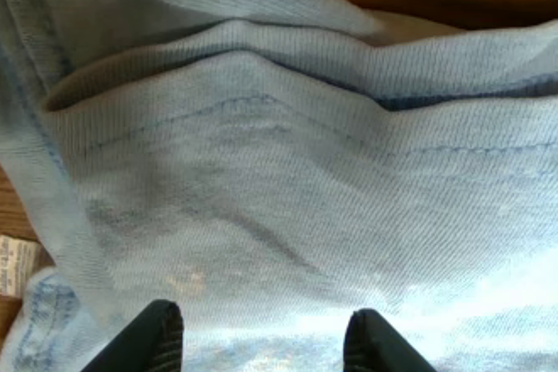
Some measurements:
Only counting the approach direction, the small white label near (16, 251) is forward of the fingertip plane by 5.3 cm.
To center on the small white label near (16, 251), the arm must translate left.
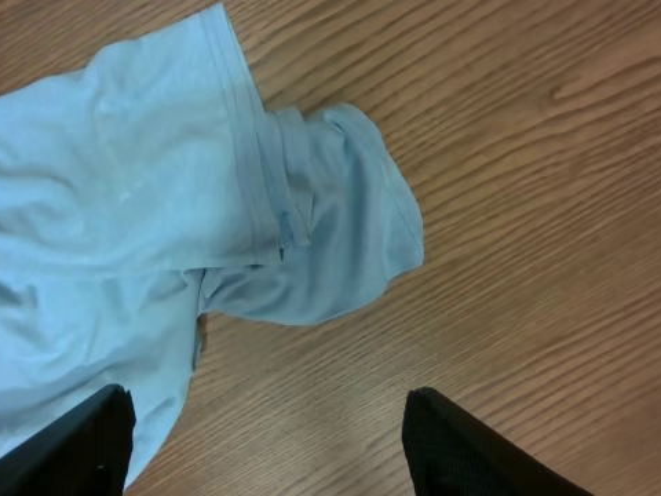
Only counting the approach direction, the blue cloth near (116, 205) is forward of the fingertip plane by 20.5 cm.
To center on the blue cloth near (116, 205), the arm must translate left.
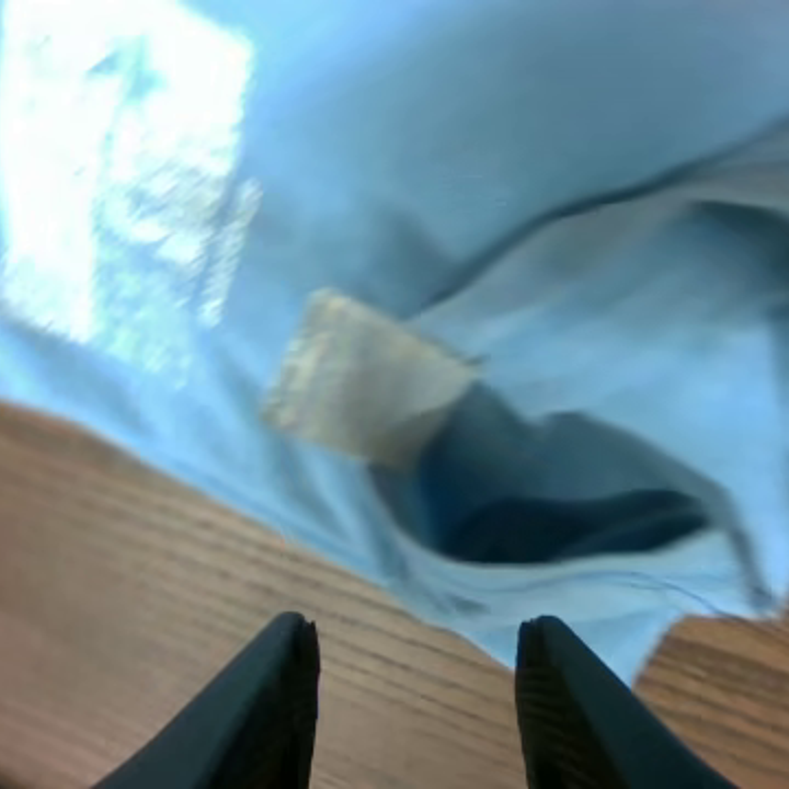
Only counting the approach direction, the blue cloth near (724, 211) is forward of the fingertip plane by 9.4 cm.
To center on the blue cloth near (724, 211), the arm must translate right.
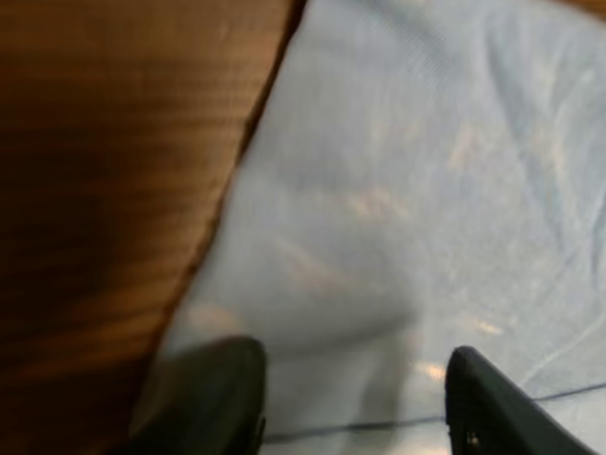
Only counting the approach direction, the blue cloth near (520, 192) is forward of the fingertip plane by 4.1 cm.
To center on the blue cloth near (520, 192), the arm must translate right.
